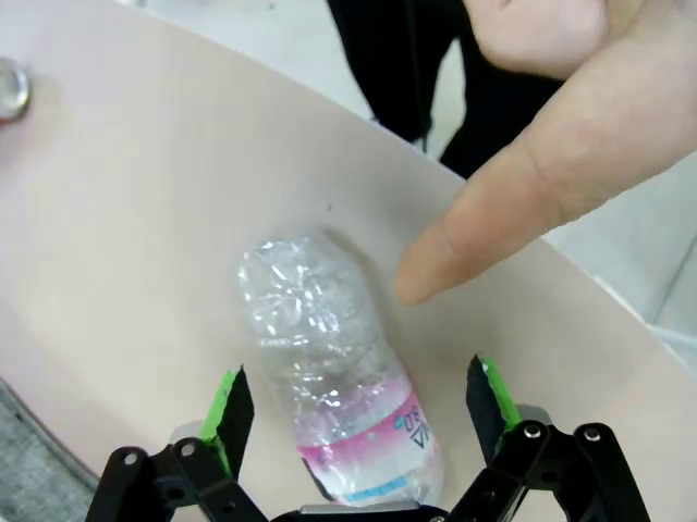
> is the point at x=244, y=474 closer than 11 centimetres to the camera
No.
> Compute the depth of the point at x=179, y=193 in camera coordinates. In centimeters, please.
19.2
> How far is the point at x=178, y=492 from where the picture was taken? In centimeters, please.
8.7
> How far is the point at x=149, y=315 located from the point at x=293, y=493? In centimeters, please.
12.4
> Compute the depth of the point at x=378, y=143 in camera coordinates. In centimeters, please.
18.2
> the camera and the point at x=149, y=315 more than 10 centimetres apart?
Yes.
